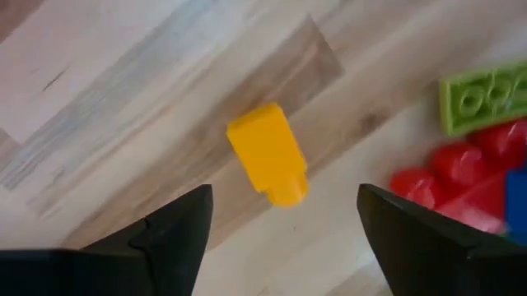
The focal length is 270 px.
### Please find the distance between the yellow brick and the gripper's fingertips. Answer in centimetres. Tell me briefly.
Measured at the fingertips, my distance to the yellow brick is 3.7 cm.

